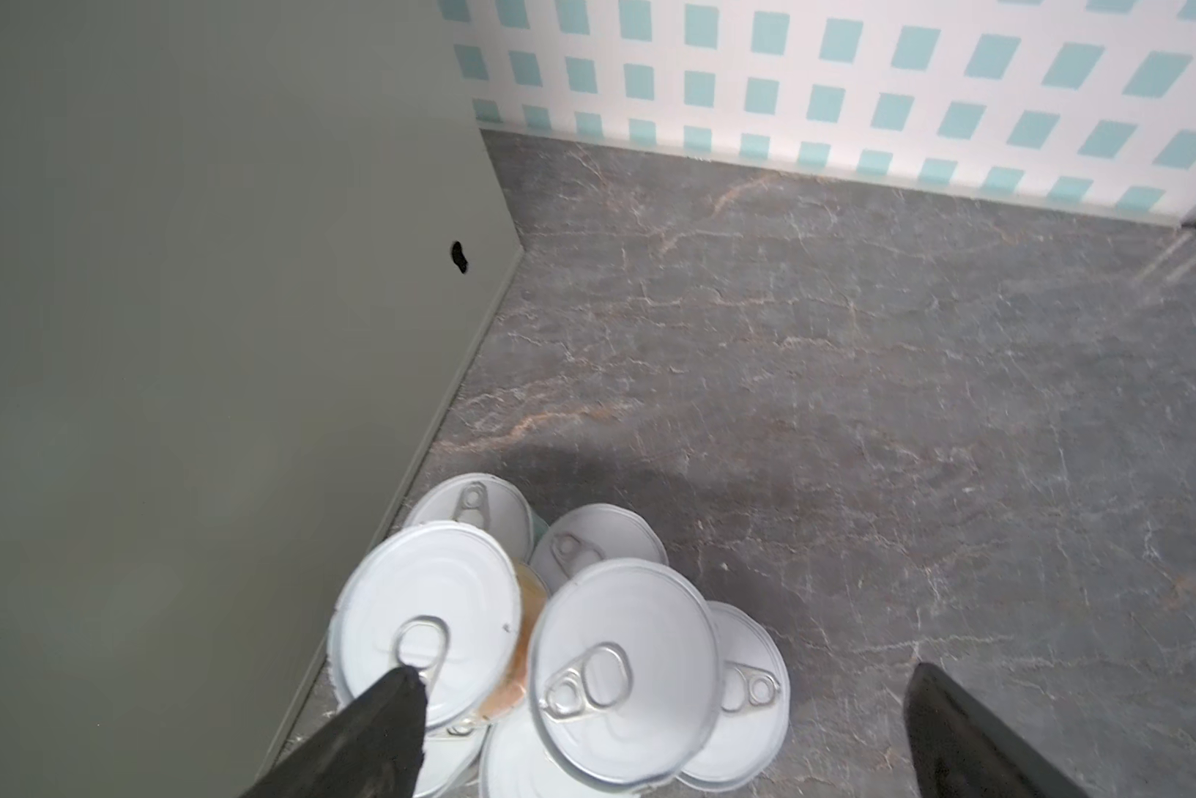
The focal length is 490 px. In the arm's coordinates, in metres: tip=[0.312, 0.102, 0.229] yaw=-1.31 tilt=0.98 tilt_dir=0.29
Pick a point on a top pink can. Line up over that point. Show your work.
Top pink can: at (619, 669)
Spot straight below the gripper: (668, 707)
Offset right in the image ≈ -0.018 m
Offset up in the image ≈ 0.012 m
Image right, in the arm's axes = (cos(yaw), sin(yaw)) = (cos(-1.31), sin(-1.31)) = (0.258, -0.966)
Image up, in the arm's axes = (-sin(yaw), cos(yaw)) = (0.966, 0.258)
Move = offset right · image right + offset up · image up = -0.018 · (0.258, -0.966) + 0.012 · (0.966, 0.258) = (0.007, 0.020) m
Target = tip + move = (0.312, 0.102) + (0.007, 0.020) = (0.319, 0.122) m
Distance to move = √(0.007² + 0.020²) = 0.021 m
Lined up to begin with (within 0.02 m)? 0.021 ≥ 0.02, so no
